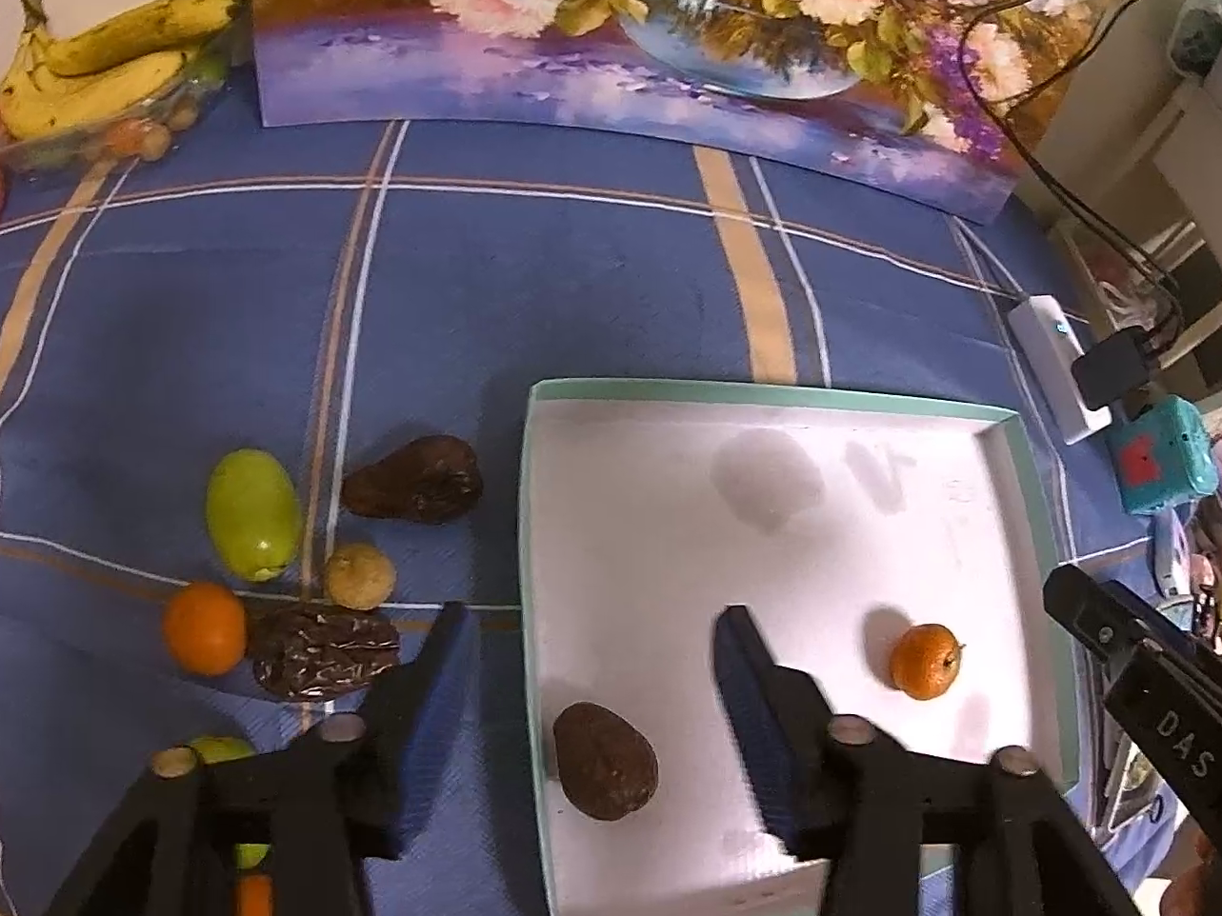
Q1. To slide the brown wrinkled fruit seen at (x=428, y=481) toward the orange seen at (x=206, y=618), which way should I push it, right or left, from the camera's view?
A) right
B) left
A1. B

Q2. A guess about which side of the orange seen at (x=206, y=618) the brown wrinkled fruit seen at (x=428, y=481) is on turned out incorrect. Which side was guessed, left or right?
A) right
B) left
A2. B

